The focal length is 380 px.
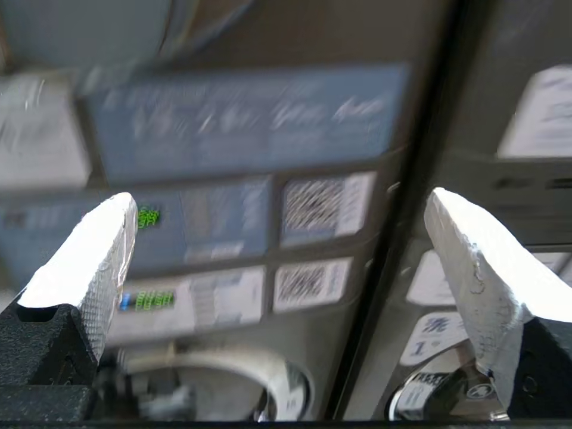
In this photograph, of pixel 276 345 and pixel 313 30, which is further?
pixel 276 345

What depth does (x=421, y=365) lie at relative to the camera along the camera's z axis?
0.74 metres

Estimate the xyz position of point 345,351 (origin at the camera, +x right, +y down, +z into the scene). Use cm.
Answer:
(10.8, 25.0, 72.5)

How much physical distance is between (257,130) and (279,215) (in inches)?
4.53

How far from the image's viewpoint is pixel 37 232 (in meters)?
0.38

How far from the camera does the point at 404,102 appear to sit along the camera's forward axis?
0.38 m

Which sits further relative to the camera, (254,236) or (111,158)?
(254,236)

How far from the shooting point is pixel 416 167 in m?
0.44

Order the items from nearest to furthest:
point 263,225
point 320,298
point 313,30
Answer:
point 313,30, point 263,225, point 320,298

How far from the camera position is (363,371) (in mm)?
783

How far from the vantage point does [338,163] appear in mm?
414

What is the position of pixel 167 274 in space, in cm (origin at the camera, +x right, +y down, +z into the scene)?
(-14.4, 7.2, 46.3)

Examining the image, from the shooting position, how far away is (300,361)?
0.70m

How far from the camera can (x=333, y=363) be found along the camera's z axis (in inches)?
28.83

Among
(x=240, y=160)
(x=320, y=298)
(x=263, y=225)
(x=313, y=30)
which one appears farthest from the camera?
(x=320, y=298)

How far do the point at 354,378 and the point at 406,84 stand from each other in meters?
0.63

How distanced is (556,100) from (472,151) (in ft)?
0.27

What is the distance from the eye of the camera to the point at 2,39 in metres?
0.27

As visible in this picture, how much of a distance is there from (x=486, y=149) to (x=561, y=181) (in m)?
0.10

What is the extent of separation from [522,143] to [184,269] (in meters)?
0.39

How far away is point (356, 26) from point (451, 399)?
80.9 cm

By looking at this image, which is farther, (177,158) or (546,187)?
(546,187)

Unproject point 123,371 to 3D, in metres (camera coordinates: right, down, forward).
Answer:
(-0.259, 0.251, 0.604)
